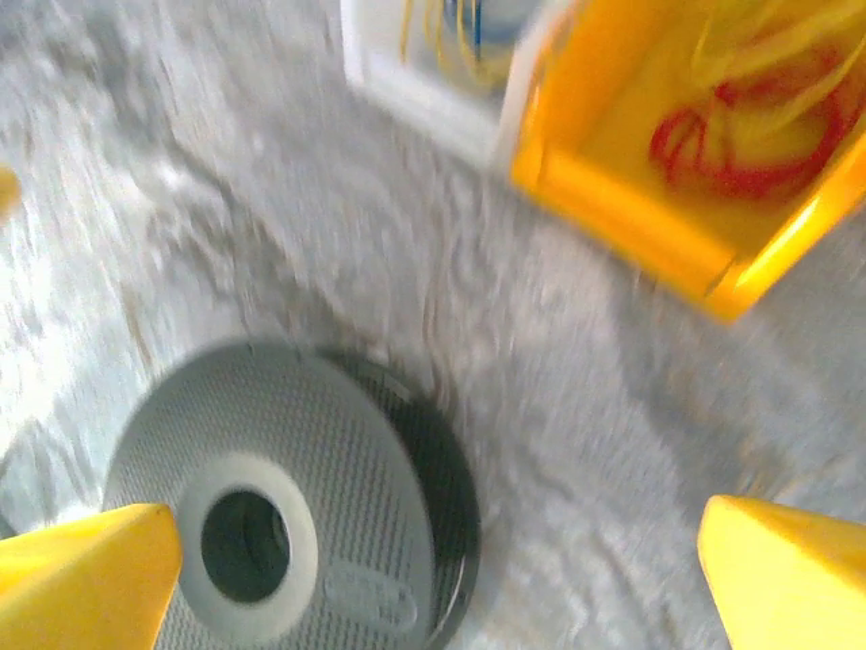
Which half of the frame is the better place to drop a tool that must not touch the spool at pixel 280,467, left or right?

Right.

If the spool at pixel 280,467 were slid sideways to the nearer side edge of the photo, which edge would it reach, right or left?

Left.

